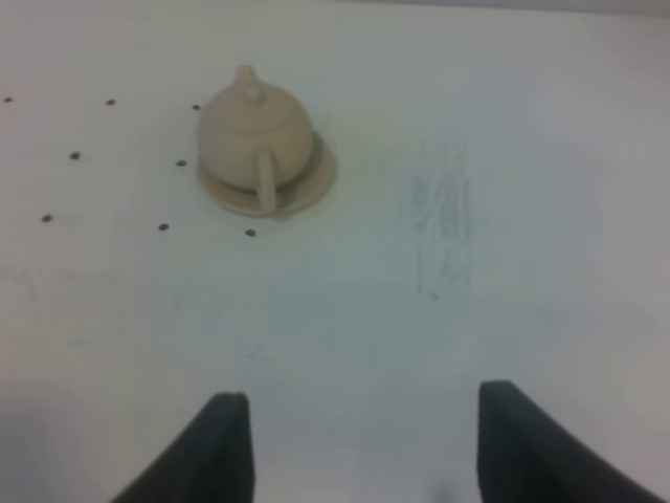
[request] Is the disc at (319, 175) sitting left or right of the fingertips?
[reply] Left.
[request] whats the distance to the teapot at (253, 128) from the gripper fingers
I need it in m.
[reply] Approximately 0.350m.
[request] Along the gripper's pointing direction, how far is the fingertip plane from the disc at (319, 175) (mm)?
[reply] Approximately 382mm.
